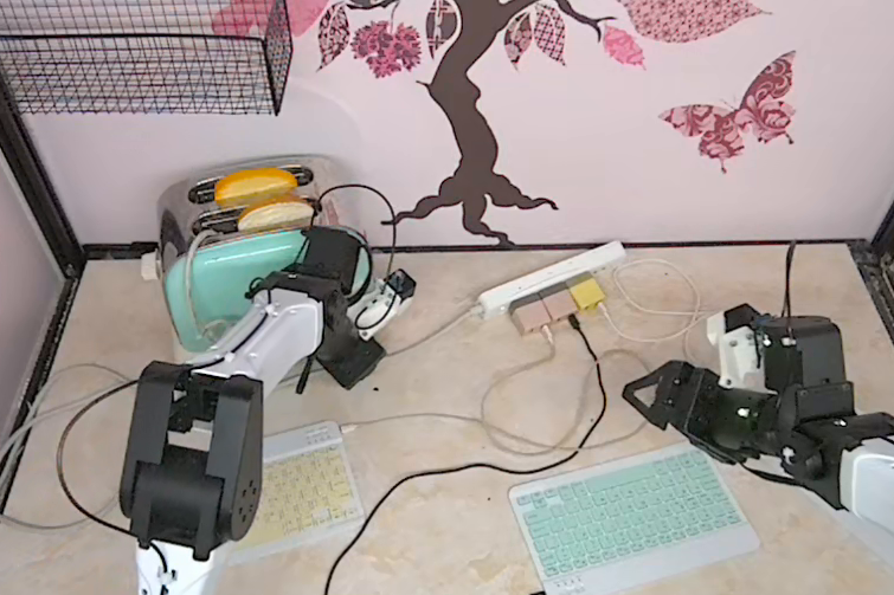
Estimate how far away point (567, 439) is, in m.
1.033
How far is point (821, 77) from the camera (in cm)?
107.8
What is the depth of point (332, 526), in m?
0.961
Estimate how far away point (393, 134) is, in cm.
113.3
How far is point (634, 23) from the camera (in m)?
1.023
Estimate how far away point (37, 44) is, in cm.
123.1
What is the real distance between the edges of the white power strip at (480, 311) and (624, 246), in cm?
22.7
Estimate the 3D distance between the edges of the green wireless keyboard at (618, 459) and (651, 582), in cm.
14.5
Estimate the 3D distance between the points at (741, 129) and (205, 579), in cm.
88.1
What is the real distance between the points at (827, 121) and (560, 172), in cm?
35.2
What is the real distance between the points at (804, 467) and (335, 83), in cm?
71.7
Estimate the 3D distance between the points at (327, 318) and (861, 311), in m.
0.753
